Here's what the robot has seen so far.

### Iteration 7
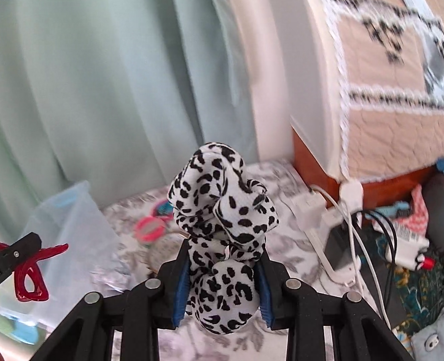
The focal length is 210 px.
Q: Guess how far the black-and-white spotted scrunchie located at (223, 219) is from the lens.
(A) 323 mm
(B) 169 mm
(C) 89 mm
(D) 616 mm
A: C
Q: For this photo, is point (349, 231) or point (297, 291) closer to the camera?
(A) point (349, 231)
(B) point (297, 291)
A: B
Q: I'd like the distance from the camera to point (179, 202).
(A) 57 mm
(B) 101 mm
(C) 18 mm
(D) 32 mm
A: B

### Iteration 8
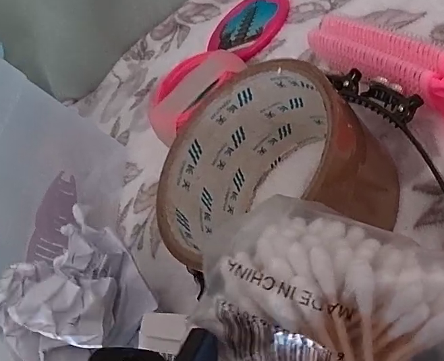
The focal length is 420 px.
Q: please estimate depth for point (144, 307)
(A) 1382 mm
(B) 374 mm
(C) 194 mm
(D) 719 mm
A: C
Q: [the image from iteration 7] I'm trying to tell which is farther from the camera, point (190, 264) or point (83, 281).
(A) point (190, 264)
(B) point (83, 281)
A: B
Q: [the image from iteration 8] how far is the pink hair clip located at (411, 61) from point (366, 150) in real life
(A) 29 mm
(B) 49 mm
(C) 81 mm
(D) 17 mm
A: B
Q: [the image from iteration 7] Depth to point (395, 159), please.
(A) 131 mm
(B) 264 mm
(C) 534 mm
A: B
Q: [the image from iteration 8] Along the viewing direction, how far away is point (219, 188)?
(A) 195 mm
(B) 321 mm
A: A
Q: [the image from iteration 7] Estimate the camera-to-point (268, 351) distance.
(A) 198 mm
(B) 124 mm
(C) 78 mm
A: A
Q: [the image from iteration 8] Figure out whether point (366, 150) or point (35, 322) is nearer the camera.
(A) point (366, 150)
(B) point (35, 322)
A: A
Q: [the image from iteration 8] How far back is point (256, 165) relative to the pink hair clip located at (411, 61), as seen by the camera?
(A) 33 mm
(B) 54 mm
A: B
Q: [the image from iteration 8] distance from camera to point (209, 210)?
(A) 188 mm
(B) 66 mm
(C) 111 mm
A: A
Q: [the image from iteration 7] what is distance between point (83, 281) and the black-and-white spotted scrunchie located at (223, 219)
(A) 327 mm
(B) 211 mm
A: A
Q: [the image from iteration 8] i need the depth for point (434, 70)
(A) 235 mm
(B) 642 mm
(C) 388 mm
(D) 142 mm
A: D
